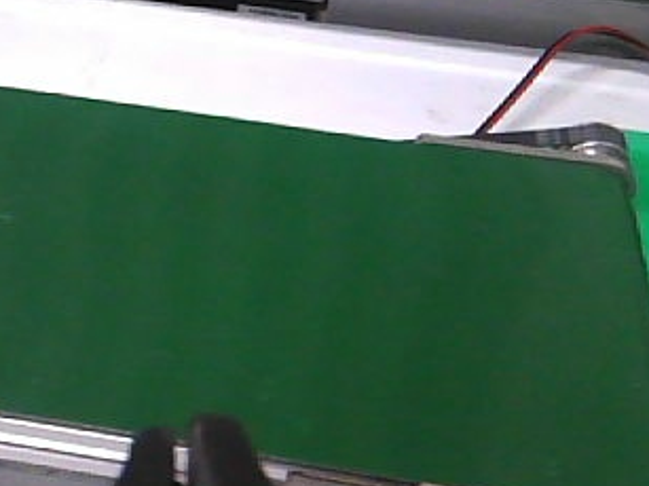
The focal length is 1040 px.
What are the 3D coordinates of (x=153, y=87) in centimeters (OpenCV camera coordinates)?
(-8.5, -7.7, 51.1)

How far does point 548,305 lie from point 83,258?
0.491 ft

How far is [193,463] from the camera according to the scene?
0.100 meters

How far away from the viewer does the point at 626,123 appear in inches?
21.06

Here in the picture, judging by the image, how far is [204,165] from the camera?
37.2 centimetres

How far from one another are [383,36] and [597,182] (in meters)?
0.205

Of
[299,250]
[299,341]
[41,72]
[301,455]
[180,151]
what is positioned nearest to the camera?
[301,455]

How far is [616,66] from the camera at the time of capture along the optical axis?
0.570 metres

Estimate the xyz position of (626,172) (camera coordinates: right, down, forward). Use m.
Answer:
(0.108, -0.026, 0.399)

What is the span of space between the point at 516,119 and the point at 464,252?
0.188 metres

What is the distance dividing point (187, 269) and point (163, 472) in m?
0.240

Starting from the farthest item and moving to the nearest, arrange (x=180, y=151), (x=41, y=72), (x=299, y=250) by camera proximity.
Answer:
1. (x=41, y=72)
2. (x=180, y=151)
3. (x=299, y=250)

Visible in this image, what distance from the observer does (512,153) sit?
0.397 meters

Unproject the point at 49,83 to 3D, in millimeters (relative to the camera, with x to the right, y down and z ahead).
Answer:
(-136, -79, 502)

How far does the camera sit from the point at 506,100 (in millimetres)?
511

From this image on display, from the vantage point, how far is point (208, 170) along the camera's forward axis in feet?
1.215

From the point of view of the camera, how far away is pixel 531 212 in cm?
37.6

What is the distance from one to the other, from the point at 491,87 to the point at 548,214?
0.180m

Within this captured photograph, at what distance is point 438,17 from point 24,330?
1.116ft

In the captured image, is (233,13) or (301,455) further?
(233,13)

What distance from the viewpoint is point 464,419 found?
12.11 inches

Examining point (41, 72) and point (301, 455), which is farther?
point (41, 72)
